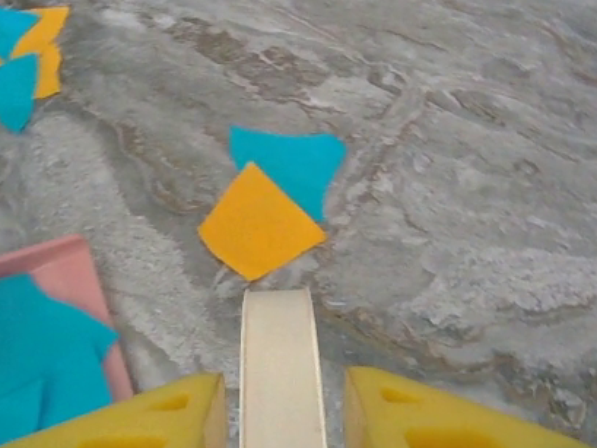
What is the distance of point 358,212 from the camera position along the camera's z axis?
0.331m

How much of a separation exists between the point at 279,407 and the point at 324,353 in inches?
8.43

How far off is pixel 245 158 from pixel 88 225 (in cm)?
10.1

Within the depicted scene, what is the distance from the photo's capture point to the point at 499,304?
30.7 cm

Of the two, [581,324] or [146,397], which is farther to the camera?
[581,324]

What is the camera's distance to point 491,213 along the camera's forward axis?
33.1 cm

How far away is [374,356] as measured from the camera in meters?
0.294

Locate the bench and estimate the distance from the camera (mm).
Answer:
(510, 123), 361 mm

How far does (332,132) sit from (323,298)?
11.0cm

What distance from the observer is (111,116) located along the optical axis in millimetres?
362

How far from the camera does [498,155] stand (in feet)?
1.147

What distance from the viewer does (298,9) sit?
0.407 m

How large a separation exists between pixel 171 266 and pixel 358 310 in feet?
0.342

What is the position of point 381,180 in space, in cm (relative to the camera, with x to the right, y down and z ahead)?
(4.9, -2.6, 34.1)

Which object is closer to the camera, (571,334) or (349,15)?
(571,334)

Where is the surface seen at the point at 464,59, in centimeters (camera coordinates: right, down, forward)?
(11.4, -11.3, 38.6)

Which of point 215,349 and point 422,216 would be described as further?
point 422,216

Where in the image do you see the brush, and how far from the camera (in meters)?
(279, 371), 0.089 meters

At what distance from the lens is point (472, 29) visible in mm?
399
